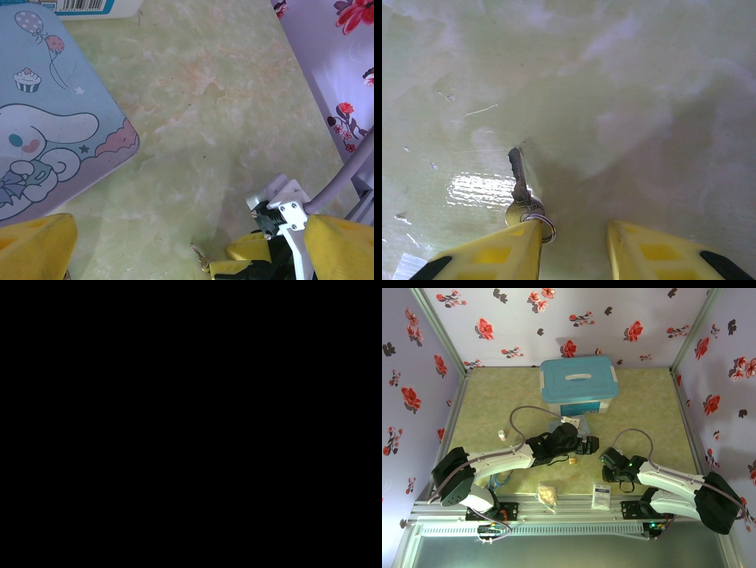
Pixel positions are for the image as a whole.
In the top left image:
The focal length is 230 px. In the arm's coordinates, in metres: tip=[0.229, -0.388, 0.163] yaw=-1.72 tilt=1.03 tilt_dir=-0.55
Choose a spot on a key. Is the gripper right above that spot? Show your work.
Key: at (200, 257)
Where the gripper would land: (103, 223)
Offset right in the picture ≈ 0.108 m
Offset up in the picture ≈ -0.031 m
Picture right, in the arm's axes = (cos(yaw), sin(yaw)) = (cos(-1.72), sin(-1.72)) = (-0.149, -0.989)
Picture up, in the arm's axes = (-sin(yaw), cos(yaw)) = (0.989, -0.149)
Move = offset right * picture right + offset up * picture up = 0.108 * (-0.149, -0.989) + (-0.031) * (0.989, -0.149) = (-0.047, -0.102) m
New position = tip + move = (0.229, -0.388) + (-0.047, -0.102) = (0.182, -0.490) m
Length of the move = sqrt((-0.047)^2 + (-0.102)^2) = 0.112 m
Lined up (within 0.02 m)? 0.112 >= 0.02, so no
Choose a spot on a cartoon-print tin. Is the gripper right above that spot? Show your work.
Cartoon-print tin: at (46, 134)
Where the gripper would land: (103, 223)
Offset right in the picture ≈ -0.059 m
Offset up in the picture ≈ 0.047 m
Picture right, in the arm's axes = (cos(yaw), sin(yaw)) = (cos(-1.72), sin(-1.72)) = (-0.149, -0.989)
Picture up, in the arm's axes = (-sin(yaw), cos(yaw)) = (0.989, -0.149)
Move = offset right * picture right + offset up * picture up = -0.059 * (-0.149, -0.989) + 0.047 * (0.989, -0.149) = (0.055, 0.051) m
New position = tip + move = (0.229, -0.388) + (0.055, 0.051) = (0.284, -0.337) m
Length of the move = sqrt(0.055^2 + 0.051^2) = 0.075 m
Lined up (within 0.02 m)? 0.075 >= 0.02, so no
